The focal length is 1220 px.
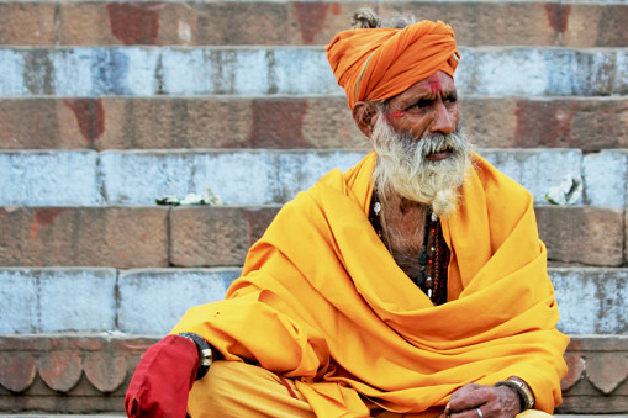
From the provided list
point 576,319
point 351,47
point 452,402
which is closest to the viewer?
point 452,402

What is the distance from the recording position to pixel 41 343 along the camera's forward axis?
514cm

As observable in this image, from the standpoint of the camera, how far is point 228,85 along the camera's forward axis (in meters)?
6.76

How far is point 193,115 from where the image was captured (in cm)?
627

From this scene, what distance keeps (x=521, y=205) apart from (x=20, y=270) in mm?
2542

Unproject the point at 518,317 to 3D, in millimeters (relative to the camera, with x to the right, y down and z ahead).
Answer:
(623, 331, 3687)

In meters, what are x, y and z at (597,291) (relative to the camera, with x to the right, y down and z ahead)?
(1.24, 0.36, 5.26)

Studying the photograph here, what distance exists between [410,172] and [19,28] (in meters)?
4.03

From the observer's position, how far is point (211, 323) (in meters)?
3.51

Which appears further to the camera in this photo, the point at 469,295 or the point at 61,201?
the point at 61,201

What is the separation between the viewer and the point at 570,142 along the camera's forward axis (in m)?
6.14

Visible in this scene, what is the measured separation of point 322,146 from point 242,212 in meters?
0.81

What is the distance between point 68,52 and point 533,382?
13.5 ft

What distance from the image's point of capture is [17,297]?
548 centimetres

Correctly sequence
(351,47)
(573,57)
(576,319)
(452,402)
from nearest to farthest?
(452,402)
(351,47)
(576,319)
(573,57)

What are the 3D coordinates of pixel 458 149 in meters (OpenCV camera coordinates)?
(0.45, -0.18, 3.80)

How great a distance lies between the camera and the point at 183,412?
3335mm

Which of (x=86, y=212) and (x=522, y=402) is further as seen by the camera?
(x=86, y=212)

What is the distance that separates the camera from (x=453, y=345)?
12.1 ft

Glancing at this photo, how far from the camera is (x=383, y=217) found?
3.93 meters

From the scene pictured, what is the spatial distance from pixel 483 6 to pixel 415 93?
132 inches

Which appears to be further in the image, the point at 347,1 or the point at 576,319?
the point at 347,1

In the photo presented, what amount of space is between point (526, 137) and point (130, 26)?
2.42 m
